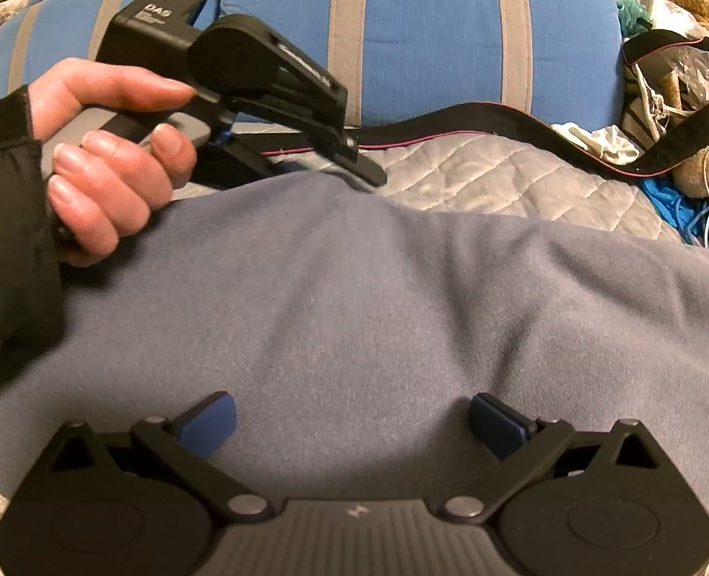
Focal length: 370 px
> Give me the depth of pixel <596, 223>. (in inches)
about 11.0 in
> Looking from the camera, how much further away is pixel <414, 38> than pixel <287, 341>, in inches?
about 9.2 in
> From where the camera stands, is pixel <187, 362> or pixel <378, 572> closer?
pixel <378, 572>
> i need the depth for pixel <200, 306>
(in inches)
about 5.9 in
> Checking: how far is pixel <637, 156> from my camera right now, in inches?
about 14.1 in
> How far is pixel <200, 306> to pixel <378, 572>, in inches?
about 5.2 in
